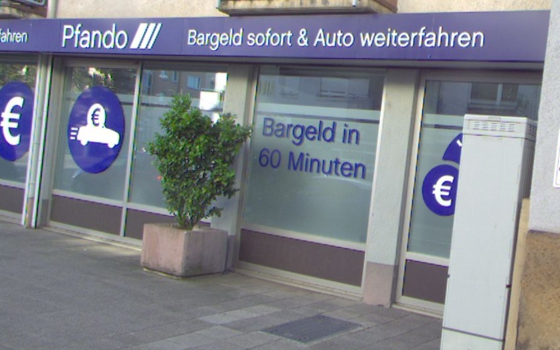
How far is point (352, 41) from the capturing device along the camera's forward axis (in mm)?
6679

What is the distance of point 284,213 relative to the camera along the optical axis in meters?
8.31

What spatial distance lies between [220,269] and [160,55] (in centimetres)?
260

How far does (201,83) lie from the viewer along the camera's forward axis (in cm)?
1159

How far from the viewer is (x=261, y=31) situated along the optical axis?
293 inches

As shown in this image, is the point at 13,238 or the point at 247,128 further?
the point at 13,238

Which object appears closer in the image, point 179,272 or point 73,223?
point 179,272

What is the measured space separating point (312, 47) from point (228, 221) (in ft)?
7.88

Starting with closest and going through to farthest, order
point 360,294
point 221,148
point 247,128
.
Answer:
point 360,294 < point 221,148 < point 247,128

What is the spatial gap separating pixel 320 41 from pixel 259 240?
243cm

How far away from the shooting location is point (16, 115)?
1118 centimetres

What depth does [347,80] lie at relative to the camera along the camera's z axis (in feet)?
28.5

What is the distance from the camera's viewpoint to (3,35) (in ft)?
34.2

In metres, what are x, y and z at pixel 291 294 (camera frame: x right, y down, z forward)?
(0.14, 1.24, 7.20)

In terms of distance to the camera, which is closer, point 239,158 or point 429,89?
point 429,89

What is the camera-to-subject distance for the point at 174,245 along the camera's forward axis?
24.6 feet

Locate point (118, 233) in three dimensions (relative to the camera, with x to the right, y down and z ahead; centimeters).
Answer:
(-214, 77, 954)

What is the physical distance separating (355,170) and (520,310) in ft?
9.93

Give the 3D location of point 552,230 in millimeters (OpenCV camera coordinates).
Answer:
(1920, 376, 4418)

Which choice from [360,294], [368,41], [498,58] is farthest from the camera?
[360,294]

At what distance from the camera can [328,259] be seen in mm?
7384

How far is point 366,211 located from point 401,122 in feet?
3.41

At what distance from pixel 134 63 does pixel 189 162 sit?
8.16 ft
